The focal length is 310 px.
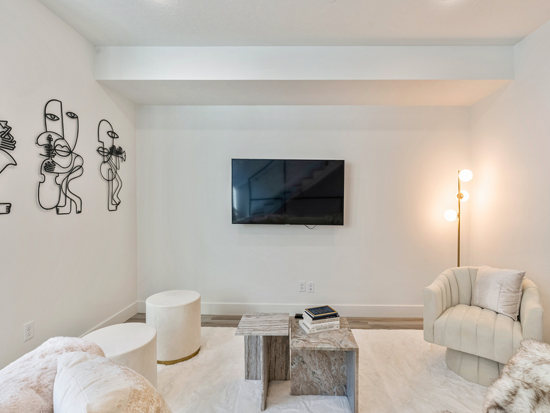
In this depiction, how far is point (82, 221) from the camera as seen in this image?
2.64 m

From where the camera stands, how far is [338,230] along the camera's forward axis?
3.39m

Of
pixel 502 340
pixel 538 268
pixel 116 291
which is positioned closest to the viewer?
pixel 502 340

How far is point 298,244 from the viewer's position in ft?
11.2

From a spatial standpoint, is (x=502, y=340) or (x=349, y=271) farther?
(x=349, y=271)

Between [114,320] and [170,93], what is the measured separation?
2.31 metres

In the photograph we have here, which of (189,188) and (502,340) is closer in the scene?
(502,340)

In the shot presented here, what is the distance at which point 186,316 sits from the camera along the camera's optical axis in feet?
7.96

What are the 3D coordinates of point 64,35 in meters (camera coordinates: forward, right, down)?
(2.42, -1.61, -1.32)

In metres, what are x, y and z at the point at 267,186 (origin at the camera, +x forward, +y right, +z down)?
(3.28, -0.08, -0.21)

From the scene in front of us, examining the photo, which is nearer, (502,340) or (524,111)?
(502,340)

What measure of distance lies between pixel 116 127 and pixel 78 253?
129cm

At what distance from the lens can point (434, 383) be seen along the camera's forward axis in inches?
83.0

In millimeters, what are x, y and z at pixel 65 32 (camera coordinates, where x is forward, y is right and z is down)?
(2432, -1614, -1344)

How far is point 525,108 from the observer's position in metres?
2.47

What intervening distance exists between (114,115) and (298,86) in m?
1.83

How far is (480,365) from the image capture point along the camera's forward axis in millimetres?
2074

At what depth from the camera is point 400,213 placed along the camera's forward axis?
3.34m

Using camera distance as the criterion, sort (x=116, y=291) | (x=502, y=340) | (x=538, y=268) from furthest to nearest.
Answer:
(x=116, y=291), (x=538, y=268), (x=502, y=340)

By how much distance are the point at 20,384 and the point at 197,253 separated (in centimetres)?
248

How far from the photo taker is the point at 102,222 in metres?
2.91

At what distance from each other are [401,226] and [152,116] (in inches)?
119

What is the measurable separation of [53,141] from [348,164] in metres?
2.66
